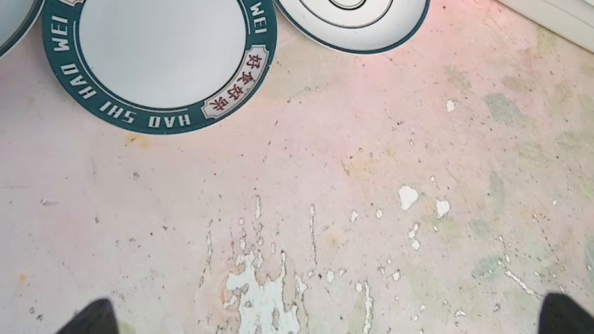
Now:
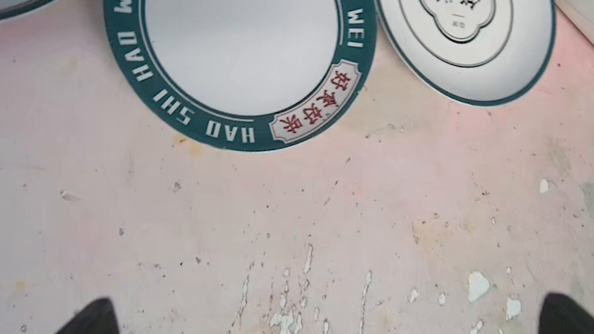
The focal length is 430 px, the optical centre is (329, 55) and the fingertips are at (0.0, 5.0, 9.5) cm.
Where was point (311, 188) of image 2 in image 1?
[249, 151]
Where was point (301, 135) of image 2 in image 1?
[228, 110]
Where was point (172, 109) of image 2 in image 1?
[117, 114]
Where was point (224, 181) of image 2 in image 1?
[174, 162]
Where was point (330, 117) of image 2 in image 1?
[250, 90]
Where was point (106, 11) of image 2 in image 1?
[48, 53]
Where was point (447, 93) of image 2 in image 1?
[347, 50]
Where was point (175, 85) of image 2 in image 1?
[116, 96]
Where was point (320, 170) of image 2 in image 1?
[254, 136]
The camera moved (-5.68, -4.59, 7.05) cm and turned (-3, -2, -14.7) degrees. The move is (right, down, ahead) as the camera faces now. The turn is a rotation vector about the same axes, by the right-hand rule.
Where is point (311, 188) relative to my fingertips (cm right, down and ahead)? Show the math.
Match in image 1: (249, 151)
Lens distortion: small
Corrected for the turn = (249, 151) rotated by (3, 2, 14.7) degrees = (246, 106)
Disparity in y = 106 - 188 = -82 px
Pixels from centre = 106 - 55 = 51 px
Depth = (focal length * move down - pixels from centre * move ahead) / disparity = (430 * (-4.59) - 51 * 7.05) / (-82) = (-1973.7 - 359.55) / (-82) = -2333.25 / (-82) = 28.5 cm
Right of the camera ≈ -1.2 cm
Down from the camera ≈ 8.2 cm
From the fingertips = (right, down, depth) - fingertips = (-1.2, 8.2, 28.5) - (0.0, 5.0, 9.5) = (-1.2, 3.2, 19.0) cm
Would closing now pinch that exact spot? no
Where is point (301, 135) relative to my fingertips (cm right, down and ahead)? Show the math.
Match in image 1: (228, 110)
Lens distortion: small
Corrected for the turn = (228, 110) rotated by (3, 2, 14.7) degrees = (236, 62)
Disparity in y = 62 - 135 = -73 px
Pixels from centre = 62 - 55 = 7 px
Depth = (focal length * move down - pixels from centre * move ahead) / disparity = (430 * (-4.59) - 7 * 7.05) / (-73) = (-1973.7 - 49.35) / (-73) = -2023.05 / (-73) = 27.7 cm
Right of the camera ≈ -1.8 cm
Down from the camera ≈ 4.8 cm
From the fingertips = (right, down, depth) - fingertips = (-1.8, 4.8, 27.7) - (0.0, 5.0, 9.5) = (-1.8, -0.2, 18.2) cm
Would closing now pinch that exact spot? no
